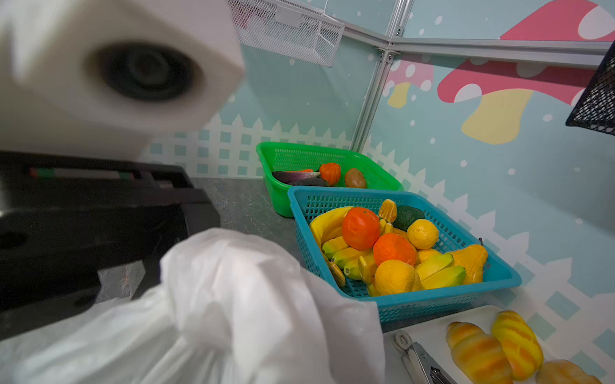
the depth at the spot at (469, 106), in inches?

20.9 in

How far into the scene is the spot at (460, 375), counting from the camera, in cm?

35.0 cm

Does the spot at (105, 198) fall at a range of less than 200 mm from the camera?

Yes

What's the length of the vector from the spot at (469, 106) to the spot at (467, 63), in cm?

9.5 cm

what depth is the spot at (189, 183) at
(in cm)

11.9 cm

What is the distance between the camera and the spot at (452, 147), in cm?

56.4 cm

